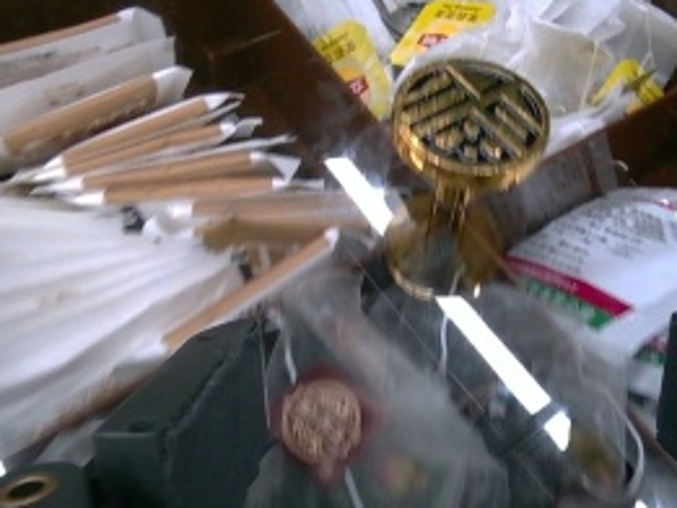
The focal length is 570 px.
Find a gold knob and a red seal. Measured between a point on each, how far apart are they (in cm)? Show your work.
Gold knob: pixel (468, 120), depth ≈ 11.4 cm
Red seal: pixel (317, 421), depth ≈ 11.0 cm
Difference in the image plane ≈ 6.7 cm
Depth difference = 11.4 − 11.0 = 0.4 cm
Total distance = √(difference in the image plane² + depth difference²) = √(6.7² + 0.4²) = 6.7 cm
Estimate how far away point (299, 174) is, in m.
0.158
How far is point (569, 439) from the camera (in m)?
0.116
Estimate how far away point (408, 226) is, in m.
0.139
